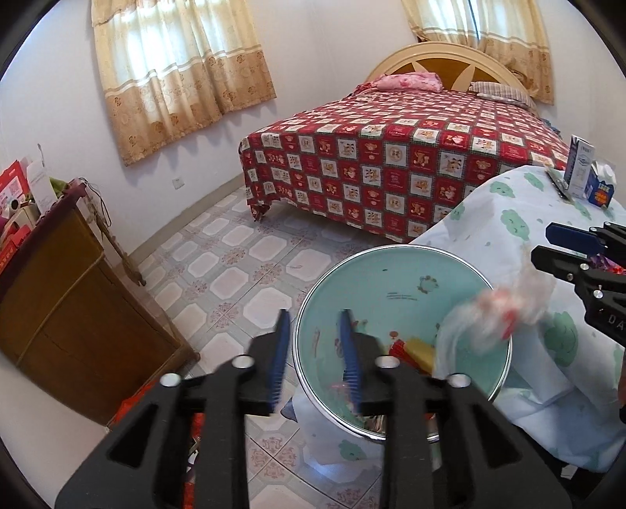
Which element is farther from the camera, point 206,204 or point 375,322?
point 206,204

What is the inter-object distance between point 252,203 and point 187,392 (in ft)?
4.790

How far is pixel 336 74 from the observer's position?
233.7 centimetres

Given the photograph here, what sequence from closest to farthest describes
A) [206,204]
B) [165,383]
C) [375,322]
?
[165,383] < [375,322] < [206,204]

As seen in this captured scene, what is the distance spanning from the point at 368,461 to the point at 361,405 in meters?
0.386

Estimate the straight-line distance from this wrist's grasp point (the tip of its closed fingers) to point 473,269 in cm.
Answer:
20.8

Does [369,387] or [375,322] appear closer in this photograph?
[369,387]

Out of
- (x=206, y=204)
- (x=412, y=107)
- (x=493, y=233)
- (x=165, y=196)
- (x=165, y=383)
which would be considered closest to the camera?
(x=165, y=383)

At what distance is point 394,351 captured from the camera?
378mm

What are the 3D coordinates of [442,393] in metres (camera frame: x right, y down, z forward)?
(0.042, 0.044, 0.062)

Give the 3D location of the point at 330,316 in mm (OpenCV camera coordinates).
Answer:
(21, 73, 297)

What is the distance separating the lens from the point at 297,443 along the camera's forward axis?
0.595m

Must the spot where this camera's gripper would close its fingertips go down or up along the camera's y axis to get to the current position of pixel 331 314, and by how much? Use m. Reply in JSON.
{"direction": "down", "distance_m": 0.036}

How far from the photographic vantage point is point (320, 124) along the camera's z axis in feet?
2.989

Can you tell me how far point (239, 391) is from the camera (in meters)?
0.064

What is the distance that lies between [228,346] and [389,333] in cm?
76.3

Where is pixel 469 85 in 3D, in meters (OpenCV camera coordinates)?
(1.520, -1.682, 1.526)

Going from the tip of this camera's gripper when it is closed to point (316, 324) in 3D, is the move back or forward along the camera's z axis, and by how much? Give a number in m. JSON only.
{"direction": "forward", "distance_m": 0.138}

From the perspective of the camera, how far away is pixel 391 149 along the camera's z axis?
0.722 meters

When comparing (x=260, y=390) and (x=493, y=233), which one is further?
(x=493, y=233)

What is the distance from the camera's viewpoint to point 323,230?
53.27 inches

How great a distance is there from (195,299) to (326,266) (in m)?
0.715

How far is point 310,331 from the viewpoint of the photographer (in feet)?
0.832

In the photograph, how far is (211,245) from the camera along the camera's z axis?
150.2cm

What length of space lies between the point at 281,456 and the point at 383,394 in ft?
2.551

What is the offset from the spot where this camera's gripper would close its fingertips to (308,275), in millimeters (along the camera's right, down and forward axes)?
(-25, 45, 1003)

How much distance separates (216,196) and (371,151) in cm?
163.2
